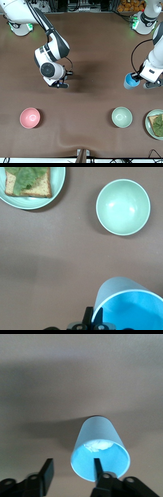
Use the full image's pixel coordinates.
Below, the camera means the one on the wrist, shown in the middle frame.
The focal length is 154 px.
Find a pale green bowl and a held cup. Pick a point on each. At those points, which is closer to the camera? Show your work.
Pale green bowl: pixel (123, 206), depth ≈ 42.0 cm
Held cup: pixel (141, 313), depth ≈ 19.5 cm
Compare the depths: 19.5 < 42.0
Answer: held cup
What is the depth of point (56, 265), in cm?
44.7
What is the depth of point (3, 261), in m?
0.44
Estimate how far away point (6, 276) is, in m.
0.45
